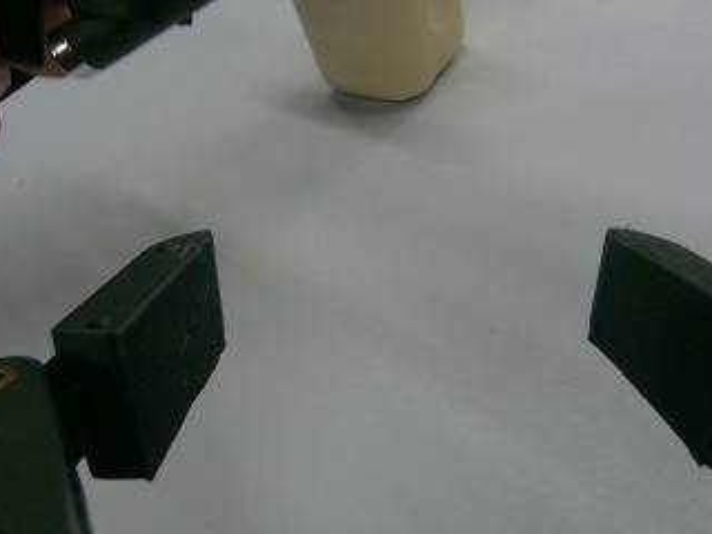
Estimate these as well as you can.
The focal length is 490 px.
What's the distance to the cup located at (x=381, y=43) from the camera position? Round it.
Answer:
~28 cm
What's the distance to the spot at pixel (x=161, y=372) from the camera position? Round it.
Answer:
~8 cm
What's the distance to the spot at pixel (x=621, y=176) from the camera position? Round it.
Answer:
~24 cm
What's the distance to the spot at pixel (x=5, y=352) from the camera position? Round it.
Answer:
~29 cm
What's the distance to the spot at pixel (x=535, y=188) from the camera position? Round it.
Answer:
~25 cm
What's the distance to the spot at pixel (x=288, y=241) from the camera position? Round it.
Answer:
~28 cm
